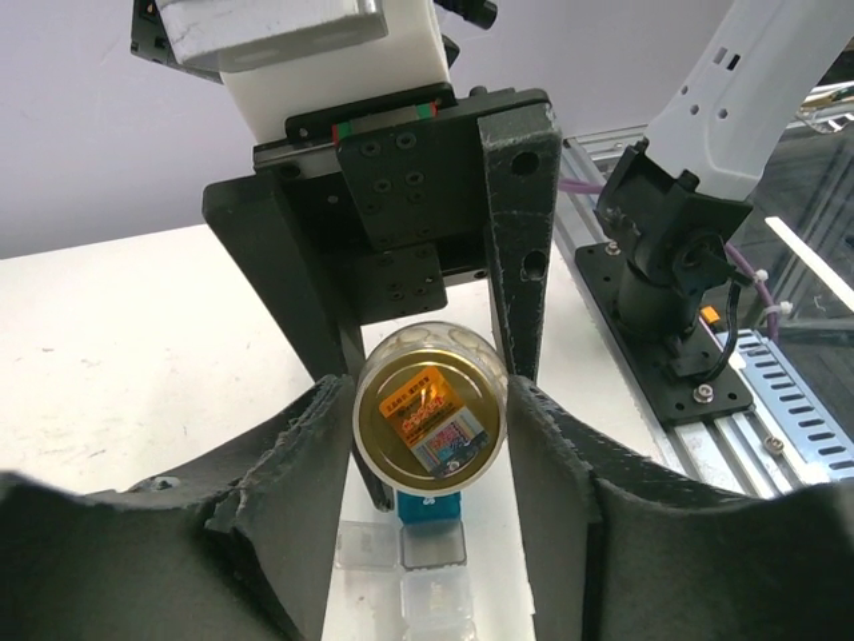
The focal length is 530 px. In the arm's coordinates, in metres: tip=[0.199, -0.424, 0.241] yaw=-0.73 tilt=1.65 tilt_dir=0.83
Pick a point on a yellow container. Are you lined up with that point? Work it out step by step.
Yellow container: at (441, 363)
Where the gripper would land if lowered straight down: (427, 389)
Gap right in the image ≈ 0.005 m
Gap up in the image ≈ -0.003 m
Image right, in the arm's axes = (cos(yaw), sin(yaw)) = (cos(-0.73), sin(-0.73)) = (0.745, -0.667)
Image up, in the arm's axes = (-sin(yaw), cos(yaw)) = (0.667, 0.745)
Move = gap right × image right + gap up × image up = 0.005 × (0.745, -0.667) + (-0.003) × (0.667, 0.745) = (0.002, -0.006) m
Goal = tip + move = (0.199, -0.424) + (0.002, -0.006) = (0.201, -0.430) m
Distance to move = √(0.002² + (-0.006)²) = 0.006 m
Lined up (within 0.02 m)? 0.006 < 0.02, so yes
